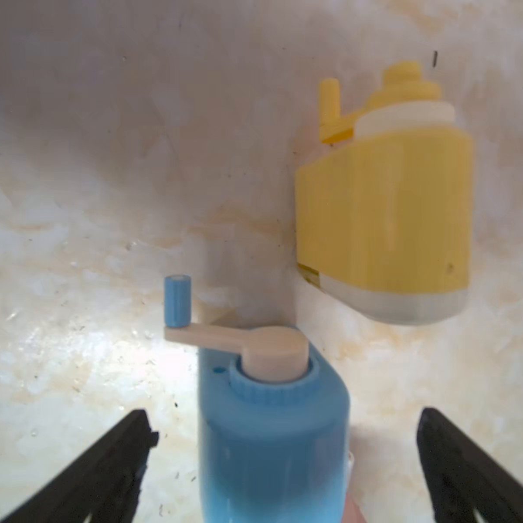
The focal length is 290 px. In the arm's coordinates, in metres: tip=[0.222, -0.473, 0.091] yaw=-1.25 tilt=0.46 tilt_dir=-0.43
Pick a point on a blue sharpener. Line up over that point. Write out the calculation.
Blue sharpener: at (273, 435)
Going straight down, the gripper lands at: (281, 424)
Error right in the picture: about -0.005 m
Error up in the picture: about 0.002 m
Picture right, in the arm's axes = (cos(yaw), sin(yaw)) = (cos(-1.25), sin(-1.25)) = (0.315, -0.949)
Picture up, in the arm's axes = (-sin(yaw), cos(yaw)) = (0.949, 0.315)
Move = error right * picture right + error up * picture up = -0.005 * (0.315, -0.949) + 0.002 * (0.949, 0.315) = (0.000, 0.005) m
Goal = tip + move = (0.222, -0.473) + (0.000, 0.005) = (0.222, -0.468) m
Length of the move = sqrt(0.000^2 + 0.005^2) = 0.005 m
Lined up to begin with (within 0.02 m)? 0.005 < 0.02, so yes
